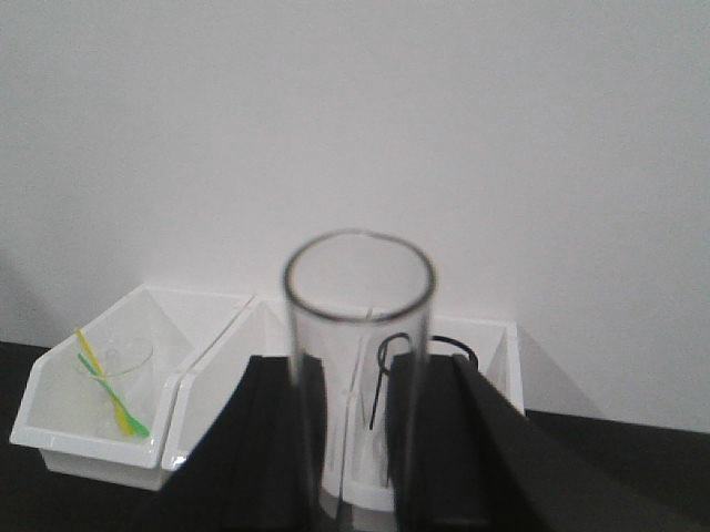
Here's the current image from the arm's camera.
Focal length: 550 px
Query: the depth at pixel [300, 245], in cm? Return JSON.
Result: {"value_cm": 65.1}
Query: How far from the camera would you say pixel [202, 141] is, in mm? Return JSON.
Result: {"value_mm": 635}
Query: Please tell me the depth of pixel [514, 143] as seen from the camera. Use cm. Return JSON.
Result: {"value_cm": 56.0}
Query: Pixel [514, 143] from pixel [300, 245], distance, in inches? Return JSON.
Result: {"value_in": 10.4}
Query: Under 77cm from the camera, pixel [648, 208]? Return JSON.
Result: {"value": true}
